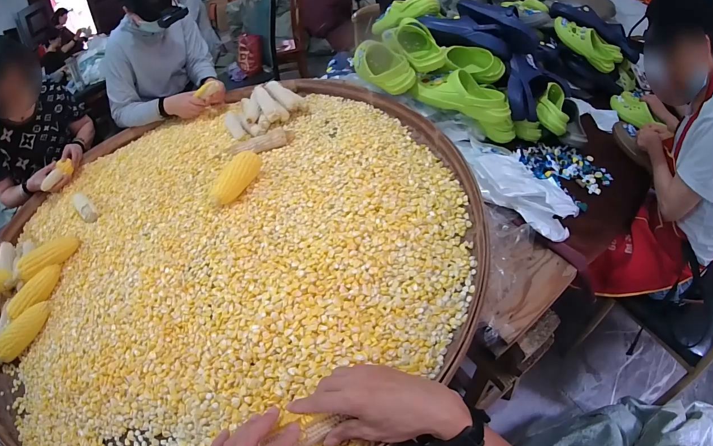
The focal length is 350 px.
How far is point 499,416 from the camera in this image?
88.4 cm

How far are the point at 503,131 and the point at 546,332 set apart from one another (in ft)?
1.716

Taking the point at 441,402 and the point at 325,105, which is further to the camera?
the point at 325,105

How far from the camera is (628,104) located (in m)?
0.860

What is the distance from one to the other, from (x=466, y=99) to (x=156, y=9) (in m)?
0.951

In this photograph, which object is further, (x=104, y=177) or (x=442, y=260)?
(x=104, y=177)

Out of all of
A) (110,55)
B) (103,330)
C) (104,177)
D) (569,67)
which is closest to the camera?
(103,330)

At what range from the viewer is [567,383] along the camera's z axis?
899 millimetres

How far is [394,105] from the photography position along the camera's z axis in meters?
0.837

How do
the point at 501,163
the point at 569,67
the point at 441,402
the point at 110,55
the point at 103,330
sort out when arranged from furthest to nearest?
the point at 569,67 > the point at 110,55 > the point at 501,163 > the point at 103,330 > the point at 441,402

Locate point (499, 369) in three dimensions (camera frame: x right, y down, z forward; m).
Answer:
(0.265, 0.265, 0.554)

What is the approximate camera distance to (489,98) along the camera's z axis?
74.7cm

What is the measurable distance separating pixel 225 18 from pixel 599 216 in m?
5.284

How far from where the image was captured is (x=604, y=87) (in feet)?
3.284

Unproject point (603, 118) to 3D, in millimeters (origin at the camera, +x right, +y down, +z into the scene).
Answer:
(803, -321, 868)

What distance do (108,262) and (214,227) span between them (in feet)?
0.837

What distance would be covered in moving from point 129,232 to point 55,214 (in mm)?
364

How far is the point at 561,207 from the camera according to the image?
603mm

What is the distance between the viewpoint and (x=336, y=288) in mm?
522

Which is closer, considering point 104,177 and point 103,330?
point 103,330

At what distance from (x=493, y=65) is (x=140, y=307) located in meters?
0.970

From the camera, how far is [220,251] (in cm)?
58.8

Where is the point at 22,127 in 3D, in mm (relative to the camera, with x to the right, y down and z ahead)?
(-1163, -334, 753)
